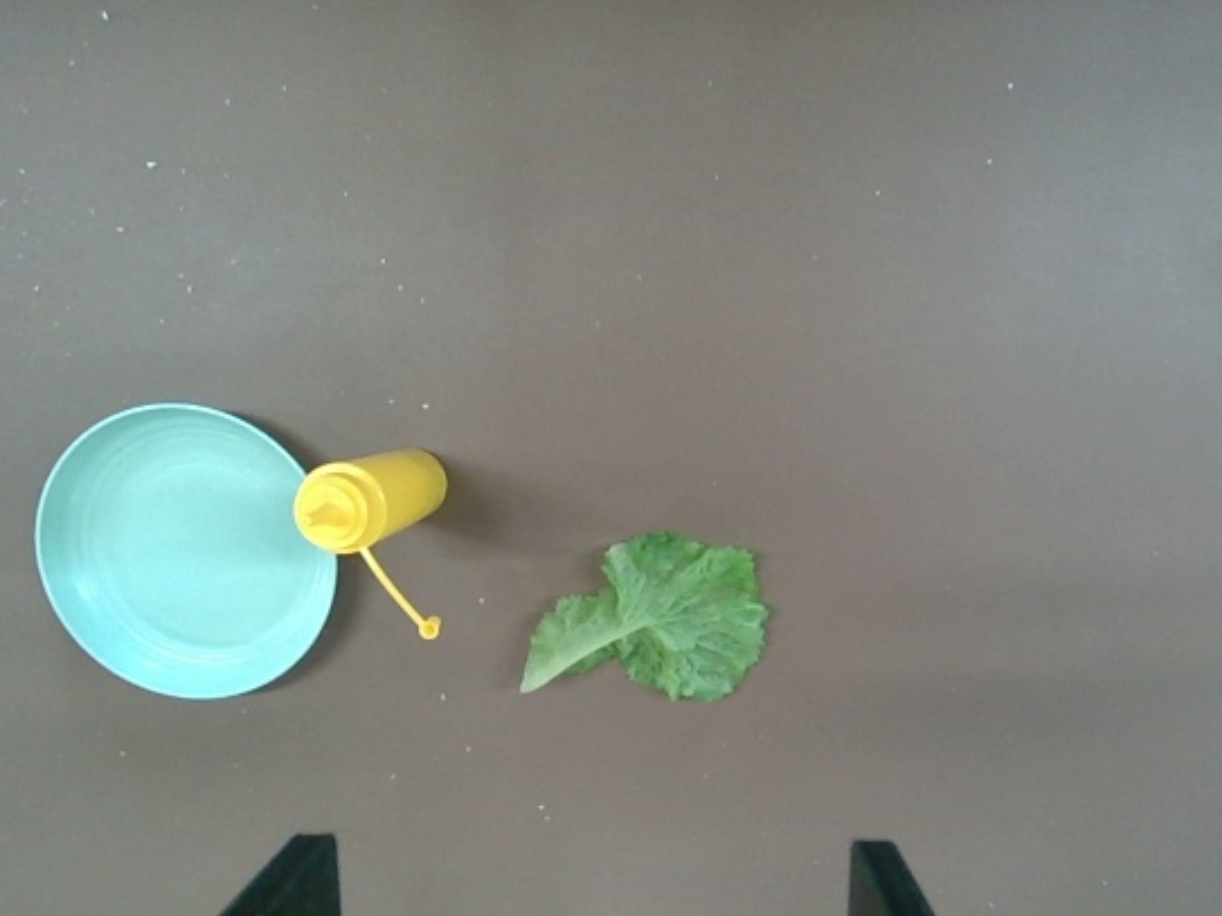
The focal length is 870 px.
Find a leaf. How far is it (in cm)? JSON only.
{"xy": [683, 613], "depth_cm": 58.4}
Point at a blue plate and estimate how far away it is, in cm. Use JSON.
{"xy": [183, 575], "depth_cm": 59.1}
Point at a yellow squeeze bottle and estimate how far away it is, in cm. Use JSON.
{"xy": [352, 505], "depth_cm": 43.6}
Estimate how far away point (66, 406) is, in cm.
57.7
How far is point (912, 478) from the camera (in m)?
0.586
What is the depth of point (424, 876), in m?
0.640
